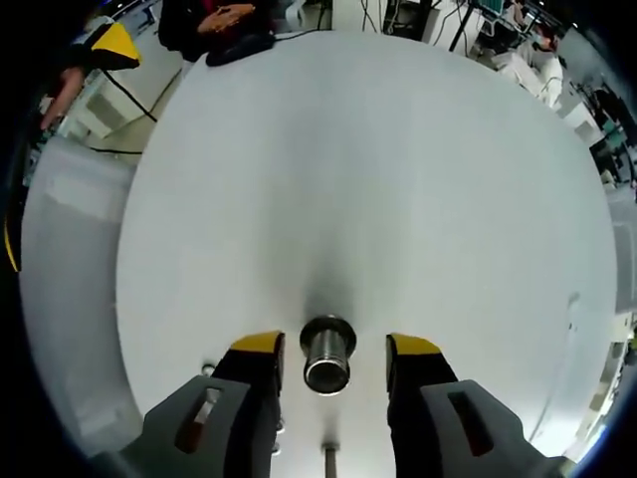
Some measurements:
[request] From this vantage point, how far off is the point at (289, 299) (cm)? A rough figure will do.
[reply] 14 centimetres.
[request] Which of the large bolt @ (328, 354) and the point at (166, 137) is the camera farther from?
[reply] The point at (166, 137).
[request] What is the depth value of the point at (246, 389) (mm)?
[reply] 58 millimetres.
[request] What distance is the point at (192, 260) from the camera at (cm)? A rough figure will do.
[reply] 14 centimetres.
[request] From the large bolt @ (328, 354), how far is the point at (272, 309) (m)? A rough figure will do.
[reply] 0.07 metres.
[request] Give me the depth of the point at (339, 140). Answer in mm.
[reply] 161 millimetres.
